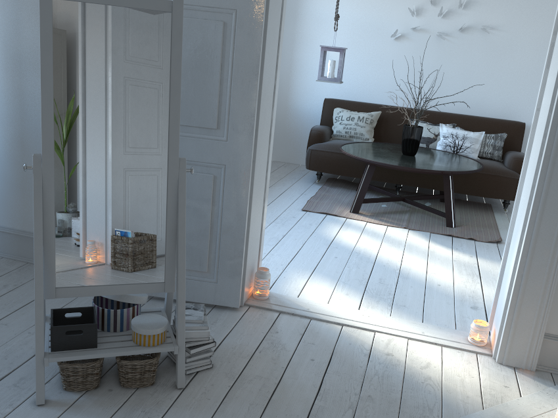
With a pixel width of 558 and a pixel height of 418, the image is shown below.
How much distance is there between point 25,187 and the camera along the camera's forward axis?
3.31m

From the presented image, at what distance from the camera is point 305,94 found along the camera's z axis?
6.77 meters

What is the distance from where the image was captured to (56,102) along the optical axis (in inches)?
81.6

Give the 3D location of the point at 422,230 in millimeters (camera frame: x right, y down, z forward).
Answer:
(1180, 179, 4787)

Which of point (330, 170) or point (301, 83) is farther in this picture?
point (301, 83)

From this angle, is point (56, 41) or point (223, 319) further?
point (223, 319)

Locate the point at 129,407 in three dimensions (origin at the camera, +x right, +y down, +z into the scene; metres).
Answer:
(-0.56, 0.75, 2.18)

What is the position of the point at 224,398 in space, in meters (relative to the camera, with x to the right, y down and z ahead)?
(-0.22, 0.75, 2.31)

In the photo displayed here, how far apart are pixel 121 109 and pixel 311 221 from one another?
278 centimetres

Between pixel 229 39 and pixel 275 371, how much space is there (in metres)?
1.51

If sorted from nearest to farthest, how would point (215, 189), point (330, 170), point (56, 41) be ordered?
point (56, 41) → point (215, 189) → point (330, 170)

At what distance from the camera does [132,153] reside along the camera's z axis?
7.21 feet

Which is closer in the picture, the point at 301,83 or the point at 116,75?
the point at 116,75

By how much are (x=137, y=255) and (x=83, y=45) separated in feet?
2.62

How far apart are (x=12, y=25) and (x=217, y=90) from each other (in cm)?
124

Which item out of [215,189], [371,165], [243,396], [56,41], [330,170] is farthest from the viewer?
[330,170]

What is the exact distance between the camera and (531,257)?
2612 mm

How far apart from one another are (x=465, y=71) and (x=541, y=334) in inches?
165

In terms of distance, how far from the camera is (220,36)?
268cm

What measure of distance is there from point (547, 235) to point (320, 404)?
125cm

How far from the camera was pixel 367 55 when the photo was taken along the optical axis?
255 inches

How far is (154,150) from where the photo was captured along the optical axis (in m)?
2.22

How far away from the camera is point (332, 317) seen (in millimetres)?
3059
